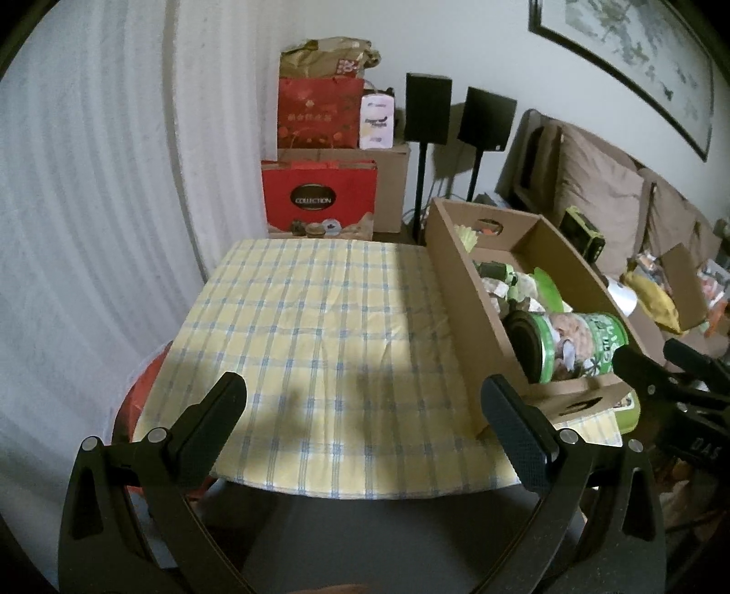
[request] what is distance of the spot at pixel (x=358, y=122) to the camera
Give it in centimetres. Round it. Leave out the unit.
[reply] 68
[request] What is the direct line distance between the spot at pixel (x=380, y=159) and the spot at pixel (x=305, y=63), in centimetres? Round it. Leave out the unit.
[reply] 36
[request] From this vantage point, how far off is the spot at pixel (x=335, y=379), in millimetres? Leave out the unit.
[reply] 292
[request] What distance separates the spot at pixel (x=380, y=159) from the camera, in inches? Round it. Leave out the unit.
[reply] 28
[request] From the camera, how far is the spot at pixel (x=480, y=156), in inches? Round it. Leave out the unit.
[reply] 36
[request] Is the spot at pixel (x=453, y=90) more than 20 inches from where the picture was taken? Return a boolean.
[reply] true
